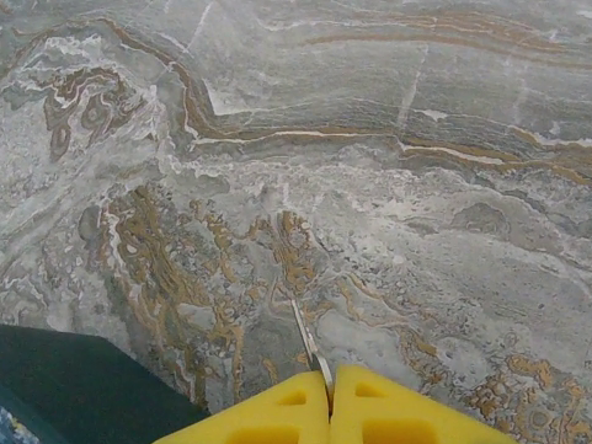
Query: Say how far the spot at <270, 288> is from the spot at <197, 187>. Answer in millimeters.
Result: 53
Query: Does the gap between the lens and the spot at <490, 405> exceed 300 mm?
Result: no
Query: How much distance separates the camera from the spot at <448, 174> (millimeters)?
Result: 168
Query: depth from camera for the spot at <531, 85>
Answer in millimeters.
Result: 169
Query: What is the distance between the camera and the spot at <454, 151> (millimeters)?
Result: 170
